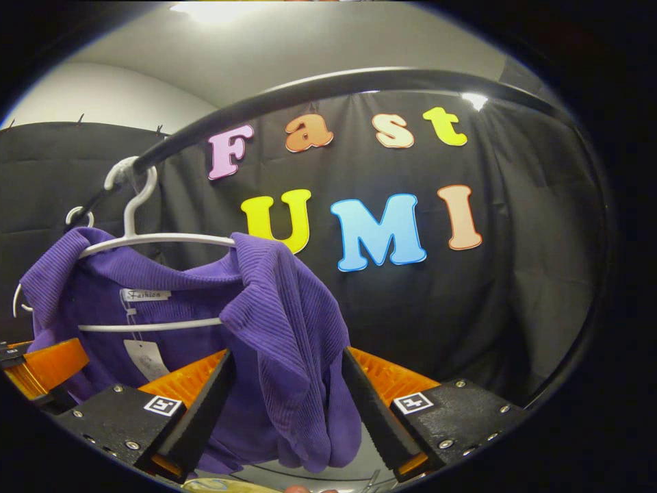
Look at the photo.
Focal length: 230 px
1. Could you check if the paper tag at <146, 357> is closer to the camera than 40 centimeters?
yes
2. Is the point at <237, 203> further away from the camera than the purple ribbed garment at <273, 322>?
yes
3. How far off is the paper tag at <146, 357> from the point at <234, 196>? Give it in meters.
It comes to 0.947 meters.
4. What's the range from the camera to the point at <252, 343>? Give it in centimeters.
Close to 11.3 centimeters.
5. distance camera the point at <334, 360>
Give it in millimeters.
Its depth is about 239 millimeters.
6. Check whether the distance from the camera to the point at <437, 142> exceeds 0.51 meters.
yes
